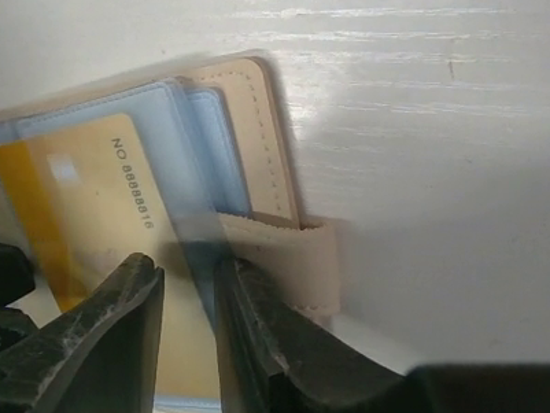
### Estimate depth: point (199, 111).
Around 14.7 centimeters.

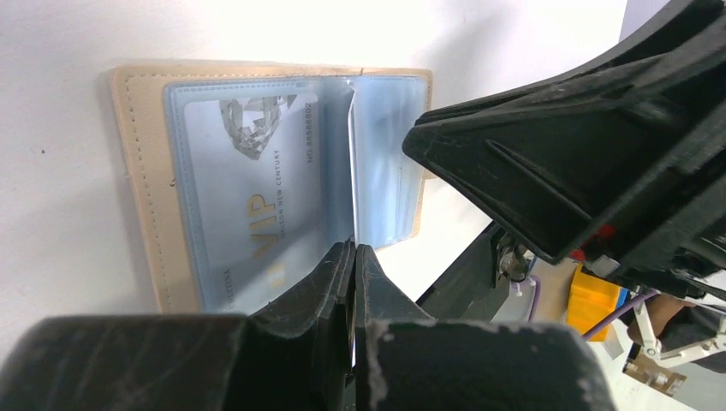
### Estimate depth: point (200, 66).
Around 12.3 centimeters.

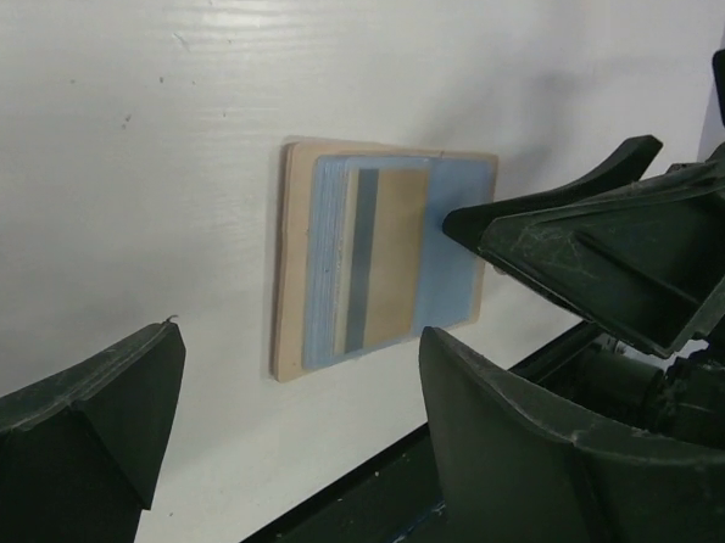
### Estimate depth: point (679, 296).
Around 21.3 centimeters.

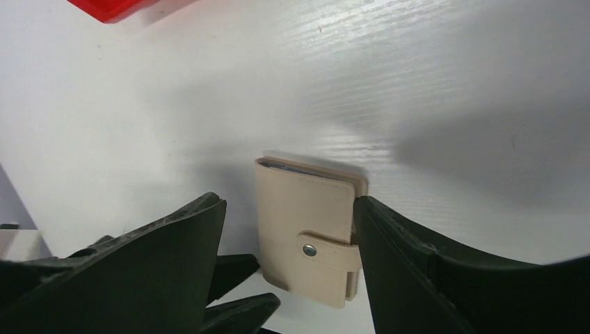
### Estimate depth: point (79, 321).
Around 5.4 centimeters.

